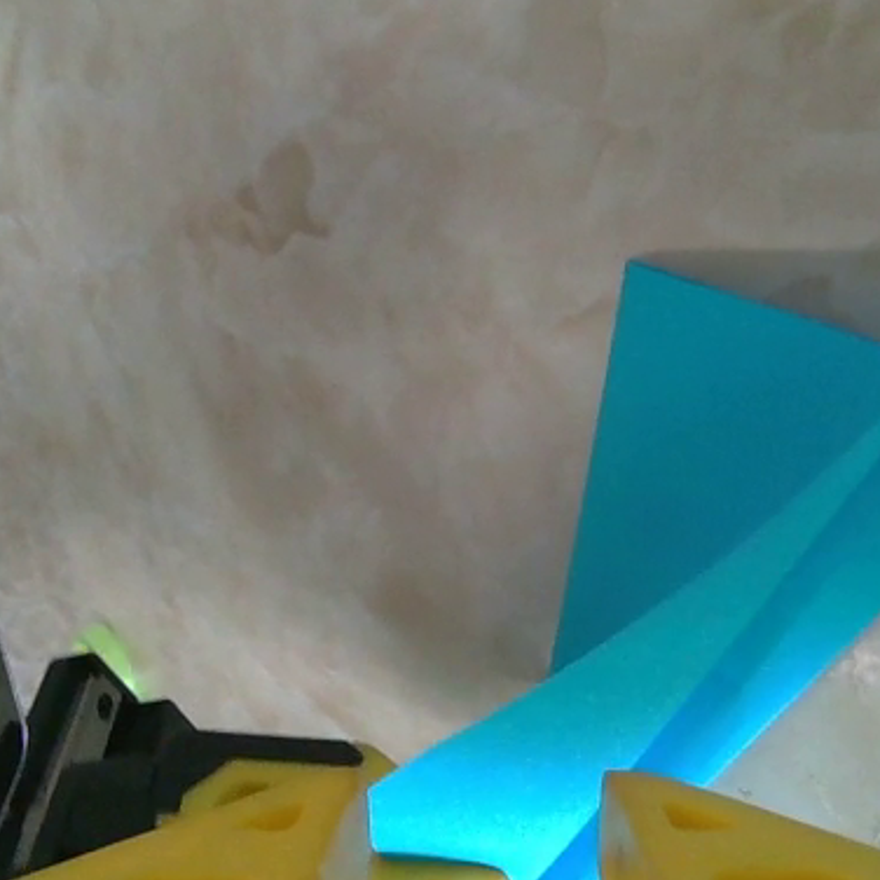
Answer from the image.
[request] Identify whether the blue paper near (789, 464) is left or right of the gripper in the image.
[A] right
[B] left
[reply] A
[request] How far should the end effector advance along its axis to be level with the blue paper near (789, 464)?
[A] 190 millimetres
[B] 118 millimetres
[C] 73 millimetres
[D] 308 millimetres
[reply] C
